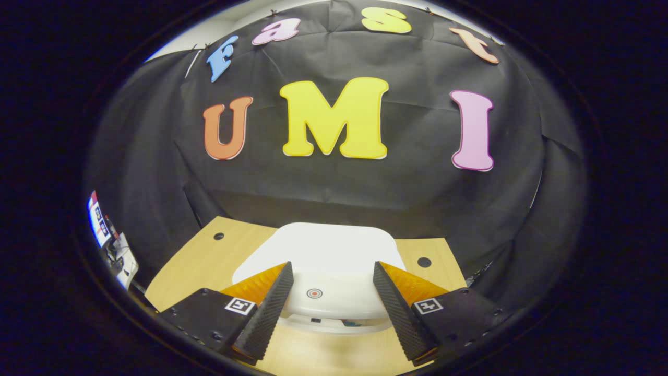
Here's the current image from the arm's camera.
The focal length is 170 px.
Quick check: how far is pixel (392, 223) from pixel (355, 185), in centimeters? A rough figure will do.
approximately 21 centimeters

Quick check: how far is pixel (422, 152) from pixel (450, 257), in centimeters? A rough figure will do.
approximately 47 centimeters

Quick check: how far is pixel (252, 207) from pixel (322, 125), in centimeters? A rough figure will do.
approximately 50 centimeters

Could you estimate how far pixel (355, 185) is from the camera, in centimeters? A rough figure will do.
approximately 55 centimeters

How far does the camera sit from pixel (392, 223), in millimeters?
approximately 586 millimeters

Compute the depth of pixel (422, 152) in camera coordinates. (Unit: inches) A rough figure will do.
approximately 18 inches

